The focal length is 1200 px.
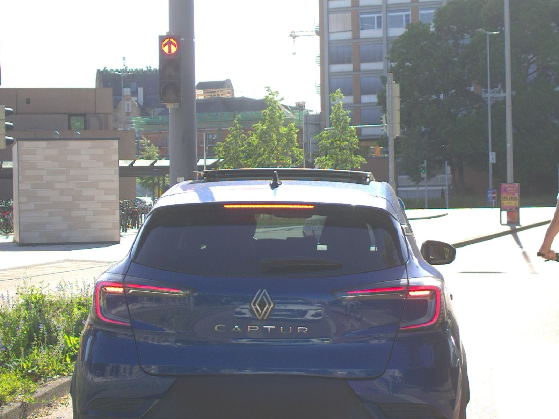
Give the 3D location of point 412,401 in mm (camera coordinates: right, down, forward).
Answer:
(542, 783, 4912)

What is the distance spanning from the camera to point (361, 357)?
195 inches

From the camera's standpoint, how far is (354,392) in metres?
4.84

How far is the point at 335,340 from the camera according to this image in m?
4.93

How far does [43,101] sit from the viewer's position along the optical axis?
69.2 metres

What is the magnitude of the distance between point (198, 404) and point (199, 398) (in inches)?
7.4

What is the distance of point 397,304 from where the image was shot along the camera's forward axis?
4959 millimetres

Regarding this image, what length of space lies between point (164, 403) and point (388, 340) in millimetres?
969

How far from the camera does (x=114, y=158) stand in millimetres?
32537

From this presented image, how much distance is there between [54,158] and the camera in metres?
32.2

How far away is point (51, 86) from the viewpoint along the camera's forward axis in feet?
228

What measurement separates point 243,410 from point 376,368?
627mm

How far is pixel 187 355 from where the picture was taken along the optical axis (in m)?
5.02

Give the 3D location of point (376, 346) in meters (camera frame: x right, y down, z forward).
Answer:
(0.41, 0.57, 4.99)

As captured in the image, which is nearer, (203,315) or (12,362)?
(203,315)

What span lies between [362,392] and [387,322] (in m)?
0.31

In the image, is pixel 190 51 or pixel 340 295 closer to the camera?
pixel 340 295

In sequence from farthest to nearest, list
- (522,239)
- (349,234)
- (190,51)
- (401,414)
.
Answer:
(522,239) > (190,51) > (349,234) > (401,414)

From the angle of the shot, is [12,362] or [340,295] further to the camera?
[12,362]

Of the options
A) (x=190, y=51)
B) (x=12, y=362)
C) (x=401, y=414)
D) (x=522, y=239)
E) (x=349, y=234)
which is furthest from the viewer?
(x=522, y=239)

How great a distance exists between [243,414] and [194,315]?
503mm

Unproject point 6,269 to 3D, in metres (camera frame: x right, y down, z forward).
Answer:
(-5.35, 1.16, 23.37)

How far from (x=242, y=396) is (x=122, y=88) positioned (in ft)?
218
